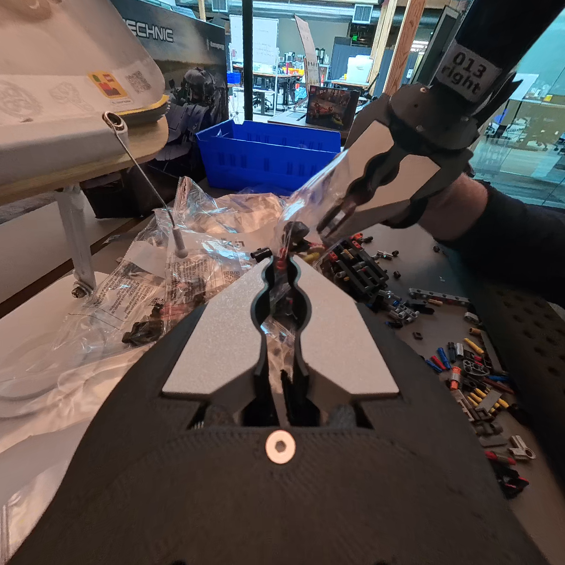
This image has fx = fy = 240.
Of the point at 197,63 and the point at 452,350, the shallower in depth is the point at 452,350.
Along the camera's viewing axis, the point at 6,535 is 12.5 centimetres out.
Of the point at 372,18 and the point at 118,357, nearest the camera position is the point at 118,357.
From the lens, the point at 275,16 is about 475.2 centimetres away.
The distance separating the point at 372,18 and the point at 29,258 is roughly 735.8 centimetres.
